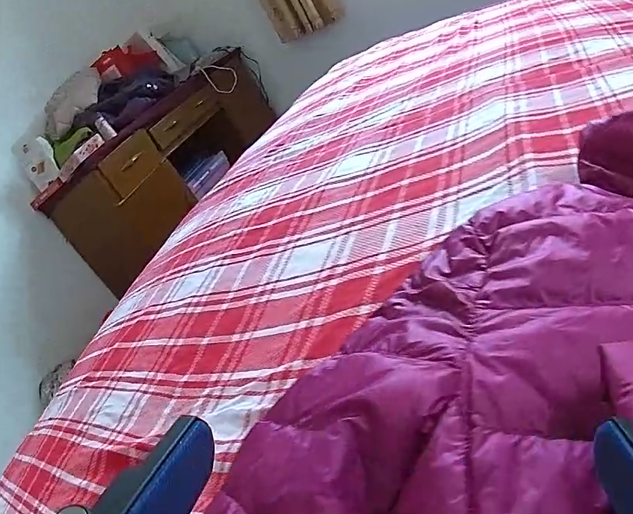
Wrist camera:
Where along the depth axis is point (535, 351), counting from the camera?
Around 0.17 meters
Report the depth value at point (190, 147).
Around 2.18 meters
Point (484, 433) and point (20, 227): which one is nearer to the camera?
Point (484, 433)
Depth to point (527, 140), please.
Around 0.37 meters
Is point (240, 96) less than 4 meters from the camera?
Yes
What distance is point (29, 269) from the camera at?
Around 1.83 meters
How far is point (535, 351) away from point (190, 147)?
Around 2.21 meters
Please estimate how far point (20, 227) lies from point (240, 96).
Around 1.27 meters
